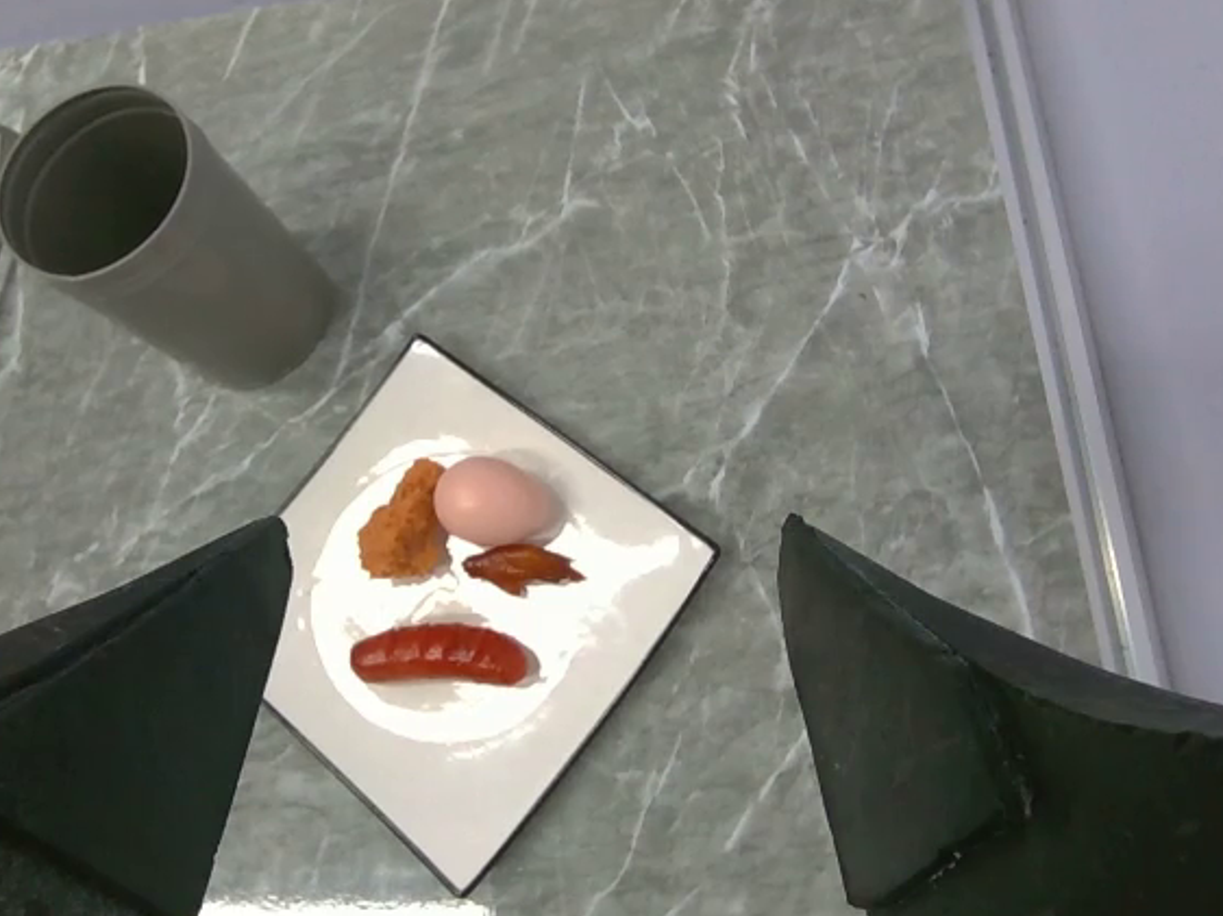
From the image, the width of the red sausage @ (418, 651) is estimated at 1.1 inches.
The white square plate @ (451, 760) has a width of 8.3 inches.
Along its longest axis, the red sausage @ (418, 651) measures 3.6 inches.
